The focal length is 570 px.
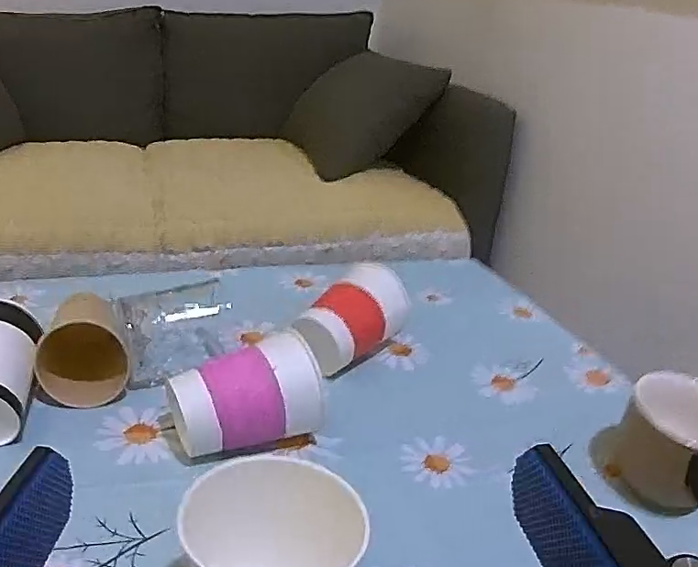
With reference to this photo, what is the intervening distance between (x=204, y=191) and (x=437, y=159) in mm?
478

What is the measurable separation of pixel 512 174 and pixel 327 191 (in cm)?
37.2

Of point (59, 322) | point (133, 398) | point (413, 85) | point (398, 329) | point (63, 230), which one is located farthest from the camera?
point (413, 85)

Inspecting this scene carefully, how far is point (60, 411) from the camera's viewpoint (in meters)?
0.366

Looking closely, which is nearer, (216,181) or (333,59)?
(216,181)

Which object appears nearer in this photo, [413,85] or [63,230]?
[63,230]

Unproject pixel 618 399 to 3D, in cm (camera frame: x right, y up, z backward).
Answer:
(25.2, -10.5, -47.6)

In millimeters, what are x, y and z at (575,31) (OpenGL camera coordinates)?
(410, 445, -881)

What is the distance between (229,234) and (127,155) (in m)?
0.378

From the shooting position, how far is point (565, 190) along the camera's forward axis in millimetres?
959

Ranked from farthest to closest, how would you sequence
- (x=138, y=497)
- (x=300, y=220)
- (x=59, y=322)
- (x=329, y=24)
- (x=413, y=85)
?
(x=329, y=24), (x=413, y=85), (x=300, y=220), (x=59, y=322), (x=138, y=497)

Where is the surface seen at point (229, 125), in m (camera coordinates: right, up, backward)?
(-0.288, 0.391, -1.336)

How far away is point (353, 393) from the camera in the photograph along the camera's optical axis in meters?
0.444

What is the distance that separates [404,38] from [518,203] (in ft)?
2.068

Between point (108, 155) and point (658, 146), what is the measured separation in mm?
1030

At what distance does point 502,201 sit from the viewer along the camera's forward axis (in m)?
1.120

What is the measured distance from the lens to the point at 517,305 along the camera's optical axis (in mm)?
636

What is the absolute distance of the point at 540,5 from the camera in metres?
0.950

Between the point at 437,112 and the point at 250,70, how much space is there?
0.482 metres

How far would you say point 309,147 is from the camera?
117.9 centimetres

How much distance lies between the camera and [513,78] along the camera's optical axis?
105.3 centimetres

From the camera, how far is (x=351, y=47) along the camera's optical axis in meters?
1.338

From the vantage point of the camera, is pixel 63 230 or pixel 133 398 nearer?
pixel 133 398
